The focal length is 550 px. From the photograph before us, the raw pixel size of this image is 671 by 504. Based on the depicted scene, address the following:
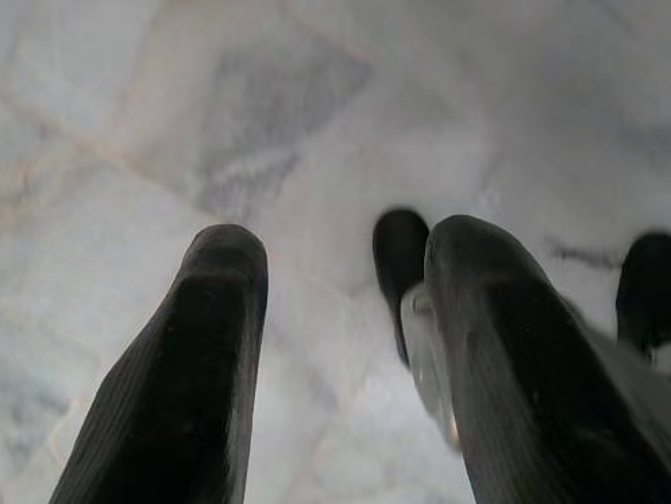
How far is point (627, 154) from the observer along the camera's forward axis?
632 millimetres

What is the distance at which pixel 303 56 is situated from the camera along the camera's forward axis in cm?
62.2

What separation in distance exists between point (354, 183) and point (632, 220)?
12.74 inches

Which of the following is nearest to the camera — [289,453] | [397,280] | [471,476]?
[471,476]

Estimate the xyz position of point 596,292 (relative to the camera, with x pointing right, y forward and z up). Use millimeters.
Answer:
(303, 650, -47)

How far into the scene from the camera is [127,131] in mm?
634

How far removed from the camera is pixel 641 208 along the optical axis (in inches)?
25.15

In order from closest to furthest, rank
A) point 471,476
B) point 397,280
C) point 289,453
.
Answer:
point 471,476 → point 397,280 → point 289,453

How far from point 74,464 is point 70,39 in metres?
0.69

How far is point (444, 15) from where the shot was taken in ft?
2.02

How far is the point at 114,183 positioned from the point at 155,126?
0.09 meters

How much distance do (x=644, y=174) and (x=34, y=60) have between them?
73.0 centimetres

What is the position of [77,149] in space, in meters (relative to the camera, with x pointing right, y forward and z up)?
(-0.311, 0.637, 0.124)

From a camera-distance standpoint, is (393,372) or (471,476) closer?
(471,476)

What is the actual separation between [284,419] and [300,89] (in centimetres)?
39.5

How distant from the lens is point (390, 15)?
615 mm

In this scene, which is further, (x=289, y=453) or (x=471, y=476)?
(x=289, y=453)

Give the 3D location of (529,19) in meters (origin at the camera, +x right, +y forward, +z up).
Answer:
(0.221, 0.615, 0.264)

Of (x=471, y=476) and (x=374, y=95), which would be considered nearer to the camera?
(x=471, y=476)

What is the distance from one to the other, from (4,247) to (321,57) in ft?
1.48

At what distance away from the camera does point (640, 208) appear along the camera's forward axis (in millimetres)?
639

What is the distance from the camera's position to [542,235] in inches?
25.32

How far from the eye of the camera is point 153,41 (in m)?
0.62
